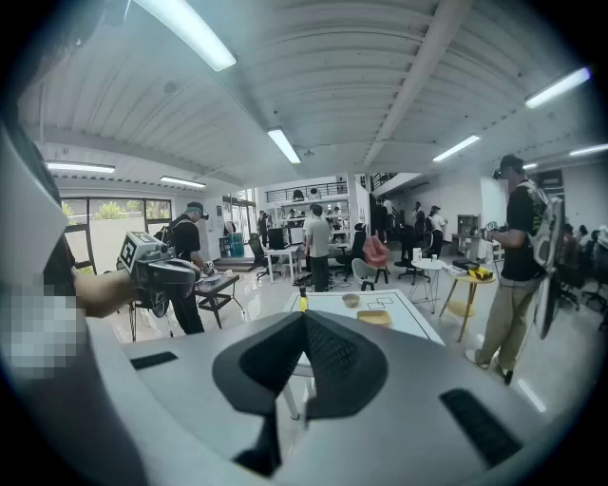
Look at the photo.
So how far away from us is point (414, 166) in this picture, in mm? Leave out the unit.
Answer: 3306
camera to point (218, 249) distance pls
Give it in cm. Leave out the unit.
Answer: 514
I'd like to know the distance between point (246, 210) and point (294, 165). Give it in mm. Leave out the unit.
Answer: 2995
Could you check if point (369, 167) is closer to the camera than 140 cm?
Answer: nope
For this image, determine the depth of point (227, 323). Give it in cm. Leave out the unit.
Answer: 183
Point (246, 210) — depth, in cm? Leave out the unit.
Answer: 555
